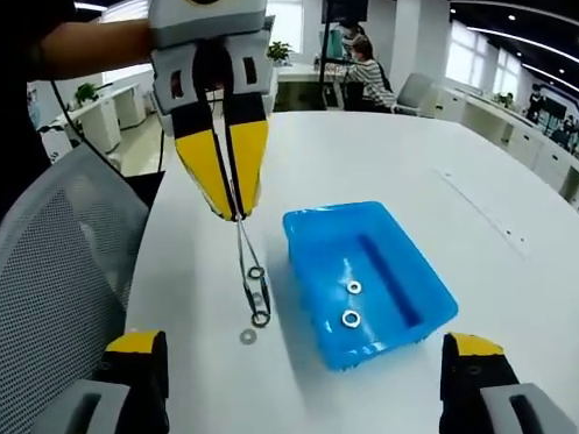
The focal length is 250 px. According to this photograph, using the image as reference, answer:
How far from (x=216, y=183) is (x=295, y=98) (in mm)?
2969

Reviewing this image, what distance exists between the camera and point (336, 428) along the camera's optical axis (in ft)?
0.451

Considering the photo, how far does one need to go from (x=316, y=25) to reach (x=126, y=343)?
14.744 feet

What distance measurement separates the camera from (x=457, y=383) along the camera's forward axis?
0.183 ft

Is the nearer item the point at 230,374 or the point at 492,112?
the point at 230,374

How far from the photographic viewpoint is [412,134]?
2.225 ft

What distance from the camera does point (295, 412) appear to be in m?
0.151

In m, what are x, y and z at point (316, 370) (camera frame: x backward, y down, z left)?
(-0.181, 0.132, -0.021)

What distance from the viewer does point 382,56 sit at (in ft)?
11.425

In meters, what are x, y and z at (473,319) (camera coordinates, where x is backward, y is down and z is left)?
(-0.203, 0.116, -0.207)

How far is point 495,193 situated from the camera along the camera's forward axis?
0.423m

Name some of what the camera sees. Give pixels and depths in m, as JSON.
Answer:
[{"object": "container", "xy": [400, 279], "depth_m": 0.244}, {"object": "tweezers", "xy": [249, 257], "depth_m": 0.287}]

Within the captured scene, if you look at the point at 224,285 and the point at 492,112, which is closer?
the point at 224,285

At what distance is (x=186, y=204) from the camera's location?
1.222ft

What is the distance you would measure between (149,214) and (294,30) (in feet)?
13.768

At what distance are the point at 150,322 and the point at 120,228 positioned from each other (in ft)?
0.517

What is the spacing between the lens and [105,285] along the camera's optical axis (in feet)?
0.756
